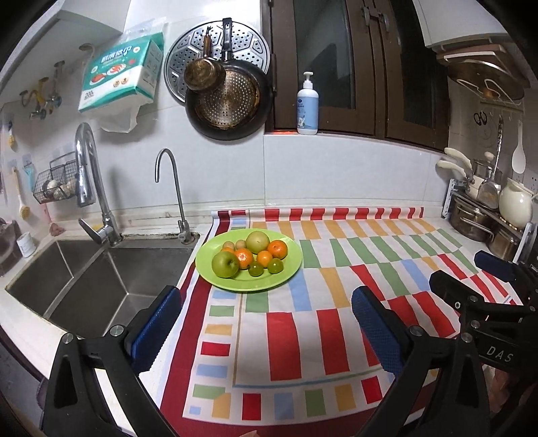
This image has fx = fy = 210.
Operator: For this image, determine the depth of the green plate. Use centimeters. Answer in a sentence.
Robot: It's about 35.6 cm away.
Operator: Can you estimate how wide the green apple at 225,264 actually is? Use centimeters. Tell me briefly.
Robot: Best guess: 5.0 cm.
Operator: Can you tell how far the pale round fruit at 256,240 is from the camera? Use centimeters. Answer in a sentence.
Robot: The depth is 43.3 cm.
Operator: Depth reading at the green apple at 225,264? Use centimeters. Tell me briefly.
Robot: Maybe 35.1 cm.
